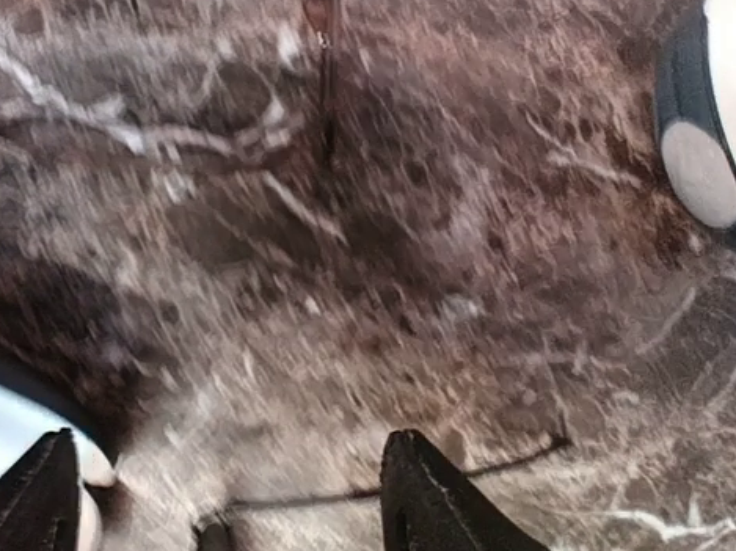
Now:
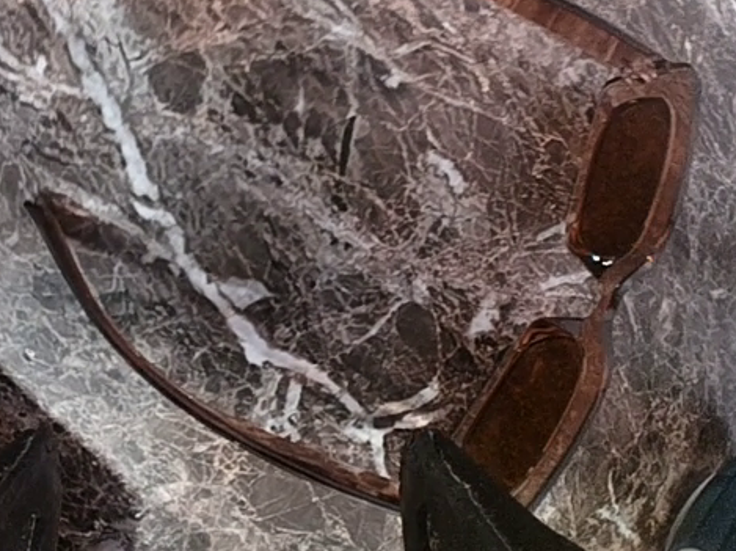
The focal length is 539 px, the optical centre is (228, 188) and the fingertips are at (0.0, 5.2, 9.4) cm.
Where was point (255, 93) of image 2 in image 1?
[71, 5]
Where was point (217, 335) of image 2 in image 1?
[106, 145]
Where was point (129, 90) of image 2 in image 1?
[6, 40]
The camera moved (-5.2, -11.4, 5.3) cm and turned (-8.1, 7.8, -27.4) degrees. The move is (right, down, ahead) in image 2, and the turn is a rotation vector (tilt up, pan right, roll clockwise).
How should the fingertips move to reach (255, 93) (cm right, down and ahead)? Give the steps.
In image 1: (71, 5)
Lens distortion: too large to triangulate
Depth ≈ 14.5 cm
Right of the camera = (x - centre x) · depth / focal length = (255 - 228) · 14.5 / 539 = 0.7 cm
Down from the camera = (y - centre y) · depth / focal length = (93 - 188) · 14.5 / 539 = -2.6 cm
From the fingertips = (right, down, depth) - fingertips = (0.7, -2.6, 14.5) - (0.0, 5.2, 9.4) = (0.7, -7.8, 5.1) cm
If I closed now, would that point be between the fingertips? no
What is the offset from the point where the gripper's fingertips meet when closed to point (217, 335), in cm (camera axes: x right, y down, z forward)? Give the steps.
In image 1: (106, 145)
Lens distortion: small
Without the rotation = (106, 145) rotated by (8.1, -7.8, 27.4) degrees = (79, -7)
Parallax in y = -7 - 335 = -342 px
Pixels from centre = -7 - 188 = -195 px
Depth = (focal length · move down - pixels from centre · move ahead) / parallax = (539 · (-11.4) - (-195) · 5.3) / (-342) = (-6144.6 - (-1033.5)) / (-342) = -5111.1 / (-342) = 14.9 cm
Right of the camera = (x - centre x) · depth / focal length = (217 - 228) · 14.9 / 539 = -0.3 cm
Down from the camera = (y - centre y) · depth / focal length = (335 - 188) · 14.9 / 539 = 4.1 cm
From the fingertips = (right, down, depth) - fingertips = (-0.3, 4.1, 14.9) - (0.0, 5.2, 9.4) = (-0.3, -1.1, 5.5) cm
If I closed now, would that point be between the fingertips? no
